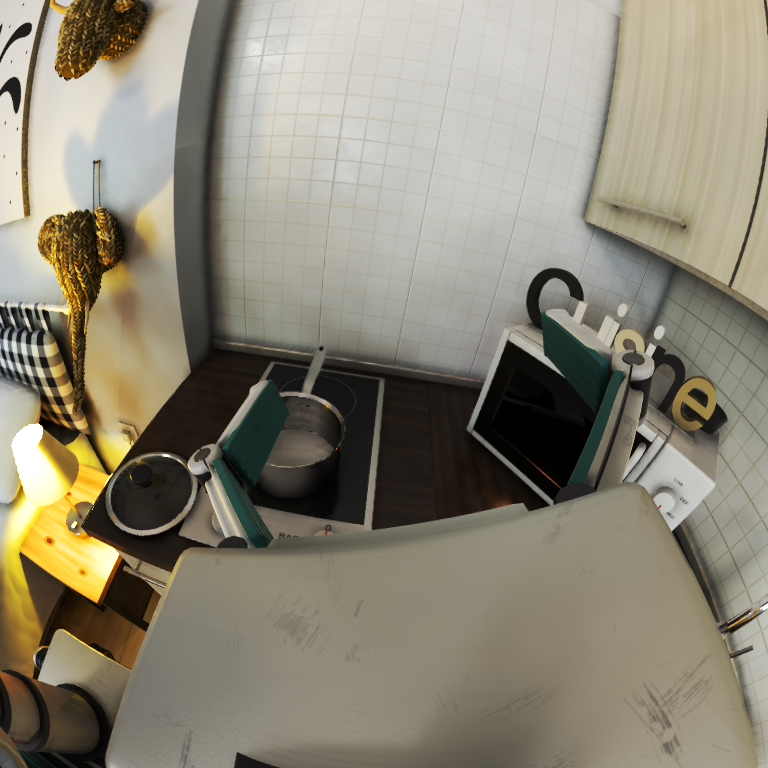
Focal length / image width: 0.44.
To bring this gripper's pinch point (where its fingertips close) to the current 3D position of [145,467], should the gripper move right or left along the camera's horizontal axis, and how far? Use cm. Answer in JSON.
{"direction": "left", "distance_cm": 39.6}

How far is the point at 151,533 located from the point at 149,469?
10.3cm

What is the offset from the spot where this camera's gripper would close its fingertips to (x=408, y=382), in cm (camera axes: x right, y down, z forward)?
(5.0, 0.6, 68.4)

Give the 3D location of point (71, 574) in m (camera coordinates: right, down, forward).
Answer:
(-0.848, 0.517, 0.526)

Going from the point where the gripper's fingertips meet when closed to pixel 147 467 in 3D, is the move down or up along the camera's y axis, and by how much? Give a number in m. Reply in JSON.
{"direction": "down", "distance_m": 0.144}

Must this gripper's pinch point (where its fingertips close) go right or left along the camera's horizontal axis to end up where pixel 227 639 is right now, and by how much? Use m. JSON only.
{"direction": "left", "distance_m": 0.037}

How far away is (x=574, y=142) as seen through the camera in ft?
1.695

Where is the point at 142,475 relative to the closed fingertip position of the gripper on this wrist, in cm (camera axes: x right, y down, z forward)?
(-39.3, 15.4, 25.3)

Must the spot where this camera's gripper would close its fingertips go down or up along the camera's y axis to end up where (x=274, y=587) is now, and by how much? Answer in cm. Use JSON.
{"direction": "down", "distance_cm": 4.4}

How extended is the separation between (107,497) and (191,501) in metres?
0.165

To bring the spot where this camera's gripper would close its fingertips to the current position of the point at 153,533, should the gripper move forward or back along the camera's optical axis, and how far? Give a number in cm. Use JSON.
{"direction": "forward", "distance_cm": 22.5}

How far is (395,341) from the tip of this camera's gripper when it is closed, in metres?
0.665

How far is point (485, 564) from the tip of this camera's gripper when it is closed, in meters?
0.134

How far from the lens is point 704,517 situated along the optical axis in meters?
0.459

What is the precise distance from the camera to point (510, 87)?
1.534 ft

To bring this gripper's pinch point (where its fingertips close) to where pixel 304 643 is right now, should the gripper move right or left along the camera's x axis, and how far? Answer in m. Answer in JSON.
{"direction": "left", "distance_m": 0.023}

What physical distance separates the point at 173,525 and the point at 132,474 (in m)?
0.106

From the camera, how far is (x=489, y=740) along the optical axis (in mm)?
21

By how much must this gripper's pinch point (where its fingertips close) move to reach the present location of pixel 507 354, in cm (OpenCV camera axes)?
(21.1, -4.3, 40.7)

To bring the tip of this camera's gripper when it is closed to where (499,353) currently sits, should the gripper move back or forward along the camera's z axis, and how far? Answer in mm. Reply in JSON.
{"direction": "forward", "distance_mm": 423}
